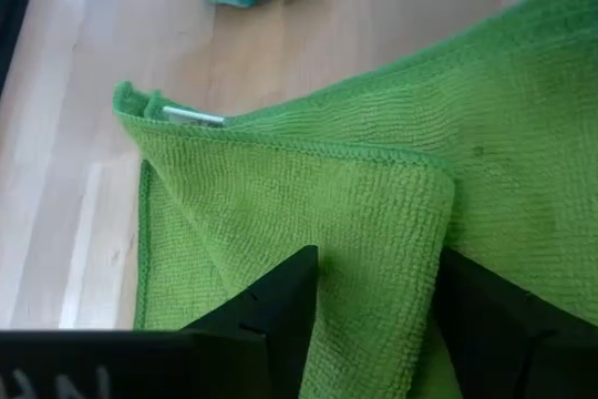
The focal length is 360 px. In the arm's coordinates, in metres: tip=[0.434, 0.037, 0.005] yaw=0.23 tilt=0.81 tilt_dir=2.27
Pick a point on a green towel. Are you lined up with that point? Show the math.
Green towel: pixel (374, 276)
Where the gripper would land if lowered straight down: (378, 265)
Gap right in the picture ≈ 0.002 m
Gap up in the picture ≈ -0.005 m
Picture right, in the arm's axes = (cos(yaw), sin(yaw)) = (cos(0.23), sin(0.23)) = (0.974, 0.228)
Picture up, in the arm's axes = (-sin(yaw), cos(yaw)) = (-0.228, 0.974)
Move = gap right × picture right + gap up × picture up = 0.002 × (0.974, 0.228) + (-0.005) × (-0.228, 0.974) = (0.003, -0.004) m
Goal = tip + move = (0.434, 0.037) + (0.003, -0.004) = (0.437, 0.033) m
Length of the move = √(0.003² + (-0.004)²) = 0.005 m
Lined up (within 0.02 m)? 0.005 < 0.02, so yes
